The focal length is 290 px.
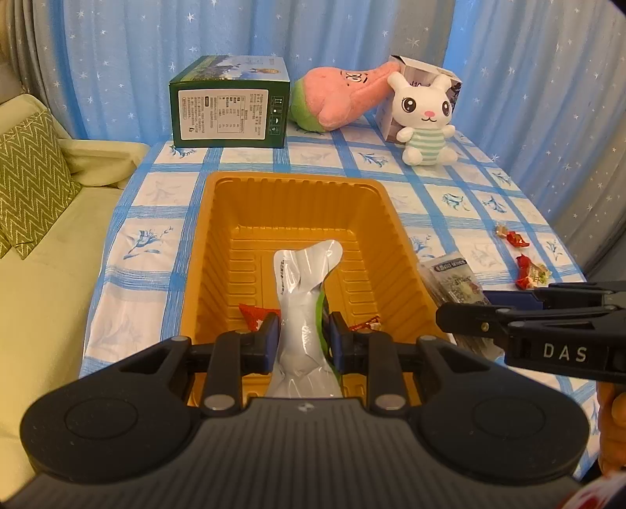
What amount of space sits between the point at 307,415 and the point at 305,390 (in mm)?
65

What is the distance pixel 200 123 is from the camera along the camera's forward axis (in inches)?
17.57

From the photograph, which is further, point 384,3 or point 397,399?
point 384,3

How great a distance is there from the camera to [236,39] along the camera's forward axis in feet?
2.10

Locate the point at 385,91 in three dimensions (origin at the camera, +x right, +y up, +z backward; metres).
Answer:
(0.161, 0.314, -0.511)

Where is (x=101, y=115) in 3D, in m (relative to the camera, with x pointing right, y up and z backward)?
(-0.798, 0.519, -0.851)

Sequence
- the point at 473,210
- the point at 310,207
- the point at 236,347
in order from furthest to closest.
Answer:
the point at 473,210 → the point at 310,207 → the point at 236,347

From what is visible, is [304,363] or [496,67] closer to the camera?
[304,363]

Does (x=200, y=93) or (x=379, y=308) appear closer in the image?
(x=379, y=308)

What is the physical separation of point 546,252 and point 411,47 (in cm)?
57.1

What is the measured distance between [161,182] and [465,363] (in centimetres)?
44.2

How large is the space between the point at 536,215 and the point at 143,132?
49.36 inches

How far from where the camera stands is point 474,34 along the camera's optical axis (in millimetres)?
552

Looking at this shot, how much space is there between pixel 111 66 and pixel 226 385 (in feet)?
3.77

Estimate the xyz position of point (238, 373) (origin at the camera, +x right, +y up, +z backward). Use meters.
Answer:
(-0.018, -0.034, -0.073)

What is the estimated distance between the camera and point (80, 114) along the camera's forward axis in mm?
834

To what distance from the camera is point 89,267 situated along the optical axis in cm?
65.8

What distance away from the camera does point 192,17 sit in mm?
587

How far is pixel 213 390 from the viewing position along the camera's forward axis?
64 mm

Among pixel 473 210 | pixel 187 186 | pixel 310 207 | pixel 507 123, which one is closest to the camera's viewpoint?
pixel 310 207

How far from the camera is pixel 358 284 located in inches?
12.87

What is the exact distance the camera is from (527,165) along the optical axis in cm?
72.9

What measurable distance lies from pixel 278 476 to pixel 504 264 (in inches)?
18.47
